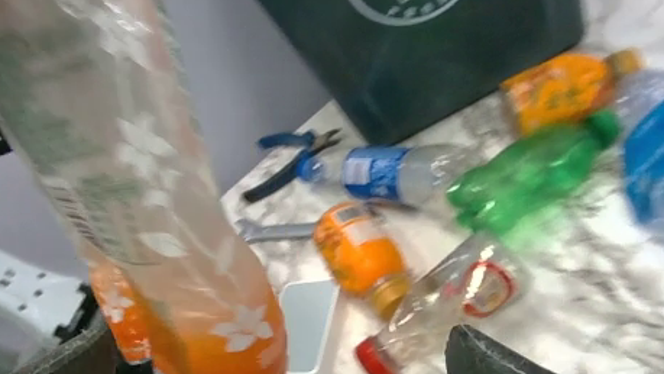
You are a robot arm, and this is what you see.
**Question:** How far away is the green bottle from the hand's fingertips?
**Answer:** 37.9 cm.

